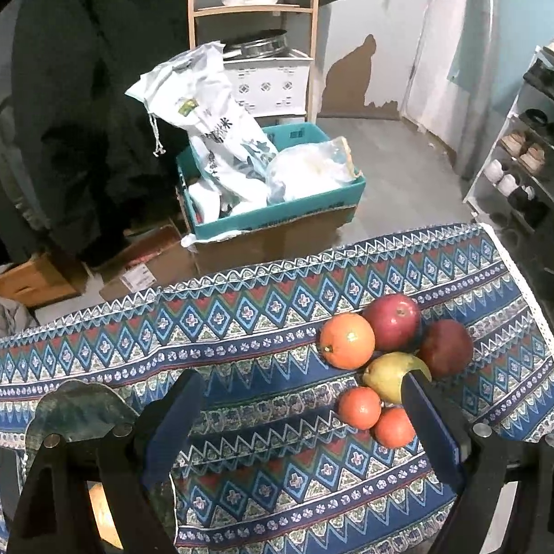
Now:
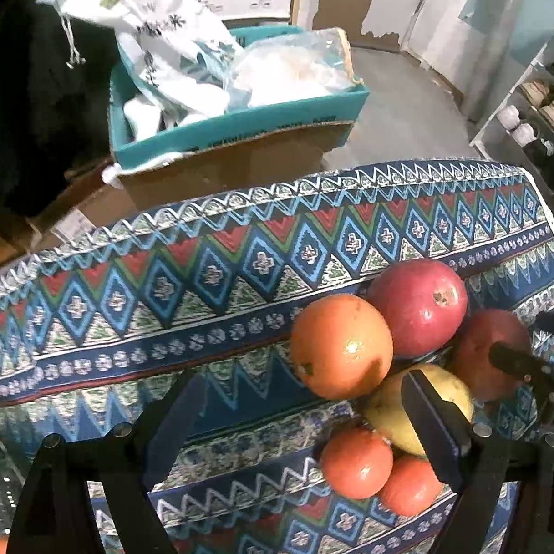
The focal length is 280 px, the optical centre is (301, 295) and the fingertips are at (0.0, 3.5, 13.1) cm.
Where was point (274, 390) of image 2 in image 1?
[311, 369]
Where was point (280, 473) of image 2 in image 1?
[314, 420]
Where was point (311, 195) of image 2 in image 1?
[329, 262]
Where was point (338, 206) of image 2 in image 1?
[344, 268]
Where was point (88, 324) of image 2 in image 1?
[199, 330]
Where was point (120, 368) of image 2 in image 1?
[220, 356]
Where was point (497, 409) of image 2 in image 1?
[461, 391]
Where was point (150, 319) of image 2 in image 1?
[239, 329]
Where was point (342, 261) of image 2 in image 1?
[347, 299]
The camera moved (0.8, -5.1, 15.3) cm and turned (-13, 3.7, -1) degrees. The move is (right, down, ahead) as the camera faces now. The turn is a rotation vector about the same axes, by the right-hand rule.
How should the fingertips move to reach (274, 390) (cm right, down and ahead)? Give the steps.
In image 1: (311, 369)
Lens distortion: small
Without the rotation = (311, 369) rotated by (13, -3.7, 1) degrees = (292, 304)
Shift in y = 304 - 390 = -86 px
Pixels from centre = 304 - 295 = 9 px
Depth = (focal length * move down - pixels from centre * move ahead) / shift = (280 * (-5.1) - 9 * 15.3) / (-86) = (-1428 - 137.7) / (-86) = -1565.7 / (-86) = 18.2 cm
Right of the camera ≈ -1.8 cm
Down from the camera ≈ 6.5 cm
From the fingertips = (right, down, depth) - fingertips = (-1.8, 6.5, 18.2) - (0.0, 3.5, 13.1) = (-1.8, 3.0, 5.1) cm
Between the fingers? no
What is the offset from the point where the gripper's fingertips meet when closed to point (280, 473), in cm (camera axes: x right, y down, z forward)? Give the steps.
In image 1: (314, 420)
Lens distortion: too large to triangulate
Depth by eye ≈ 16.3 cm
Right of the camera ≈ -1.4 cm
Down from the camera ≈ 12.2 cm
From the fingertips = (right, down, depth) - fingertips = (-1.4, 12.2, 16.3) - (0.0, 3.5, 13.1) = (-1.4, 8.7, 3.2) cm
Between the fingers? no
